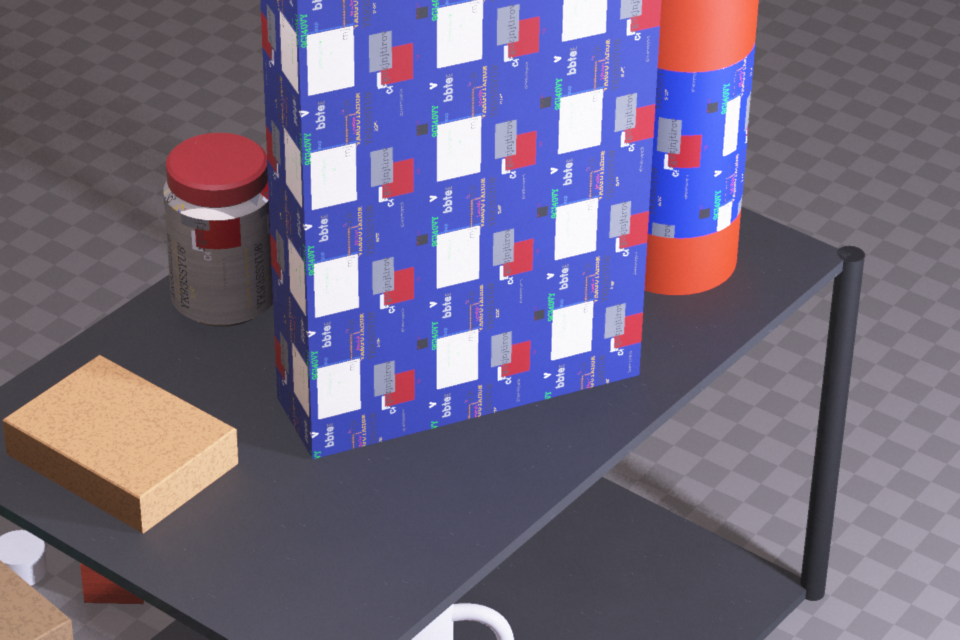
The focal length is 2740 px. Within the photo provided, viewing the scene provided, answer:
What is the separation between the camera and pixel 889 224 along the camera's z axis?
2.099 meters

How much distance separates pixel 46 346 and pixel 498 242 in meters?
0.639

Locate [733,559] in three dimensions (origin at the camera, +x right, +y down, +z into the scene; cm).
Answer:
(16.5, 15.6, 178.1)

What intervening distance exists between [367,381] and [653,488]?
1.501ft

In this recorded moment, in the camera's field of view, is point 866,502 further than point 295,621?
Yes

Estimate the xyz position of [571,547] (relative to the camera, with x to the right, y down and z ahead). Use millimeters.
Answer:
(60, 149, 1788)

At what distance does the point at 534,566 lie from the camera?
1.773m

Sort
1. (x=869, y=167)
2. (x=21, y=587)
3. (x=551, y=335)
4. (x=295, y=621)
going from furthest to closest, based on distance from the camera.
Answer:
1. (x=869, y=167)
2. (x=21, y=587)
3. (x=551, y=335)
4. (x=295, y=621)

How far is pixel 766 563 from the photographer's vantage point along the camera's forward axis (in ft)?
5.833

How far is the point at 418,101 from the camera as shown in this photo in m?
1.343

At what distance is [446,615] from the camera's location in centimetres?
162.5

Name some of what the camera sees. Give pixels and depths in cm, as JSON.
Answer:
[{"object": "cap", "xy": [24, 555], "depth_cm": 175.7}, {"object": "box", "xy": [121, 443], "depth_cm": 142.1}]

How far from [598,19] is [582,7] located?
0.042 ft

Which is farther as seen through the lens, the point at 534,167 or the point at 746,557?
the point at 746,557

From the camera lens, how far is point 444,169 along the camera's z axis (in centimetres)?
137.3

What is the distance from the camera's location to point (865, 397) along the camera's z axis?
1.929 m

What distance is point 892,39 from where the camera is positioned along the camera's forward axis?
2.316 meters

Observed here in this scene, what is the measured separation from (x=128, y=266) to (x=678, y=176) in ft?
2.109
